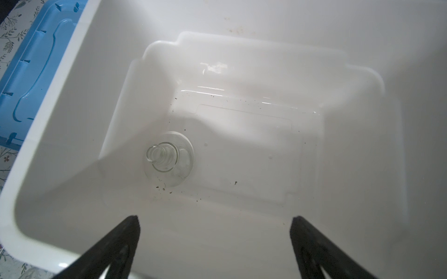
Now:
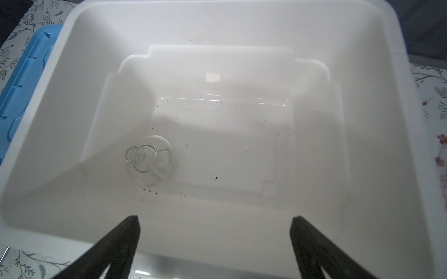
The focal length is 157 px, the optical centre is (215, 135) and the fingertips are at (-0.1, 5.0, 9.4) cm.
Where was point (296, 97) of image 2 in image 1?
[330, 105]
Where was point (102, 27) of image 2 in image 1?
[131, 6]
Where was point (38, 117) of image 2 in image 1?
[58, 109]
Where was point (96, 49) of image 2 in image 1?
[122, 31]
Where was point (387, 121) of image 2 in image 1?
out of view
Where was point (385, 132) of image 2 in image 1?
out of view
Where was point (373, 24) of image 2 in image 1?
out of view
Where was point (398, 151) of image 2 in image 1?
out of view
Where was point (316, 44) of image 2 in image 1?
[377, 50]
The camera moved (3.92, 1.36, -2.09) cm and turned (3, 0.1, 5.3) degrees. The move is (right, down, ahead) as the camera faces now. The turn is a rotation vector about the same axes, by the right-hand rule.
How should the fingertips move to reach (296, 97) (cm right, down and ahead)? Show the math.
In image 1: (330, 105)
Lens distortion: small
Without the rotation = (330, 105) rotated by (-3, -0.1, -5.3) degrees = (326, 103)
Shift in x = 326 - 296 = 30 px
Pixels from centre = 326 - 215 = 111 px
Depth = (focal length × move right - pixels from centre × move ahead) / shift = (157 × 3.92 - 111 × (-2.09)) / 30 = (615.44 - (-231.99)) / 30 = 847.43 / 30 = 28.2 cm
Right of the camera ≈ 14.7 cm
Down from the camera ≈ -6.5 cm
Offset = (right, down, depth) - fingertips = (14.7, -6.5, 28.2) - (-0.1, 5.0, 9.4) = (14.8, -11.5, 18.8) cm
Between the fingers? no
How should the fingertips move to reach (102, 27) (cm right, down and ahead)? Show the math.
In image 1: (131, 6)
Lens distortion: small
Without the rotation = (131, 6) rotated by (-3, -0.1, -5.3) degrees = (123, 27)
Shift in x = 123 - 102 = 21 px
Pixels from centre = 123 - 215 = -92 px
Depth = (focal length × move right - pixels from centre × move ahead) / shift = (157 × 3.92 - (-92) × (-2.09)) / 21 = (615.44 - 192.28) / 21 = 423.16 / 21 = 20.2 cm
Right of the camera ≈ -14.5 cm
Down from the camera ≈ -13.1 cm
Offset = (right, down, depth) - fingertips = (-14.5, -13.1, 20.2) - (-0.1, 5.0, 9.4) = (-14.4, -18.1, 10.8) cm
Between the fingers? no
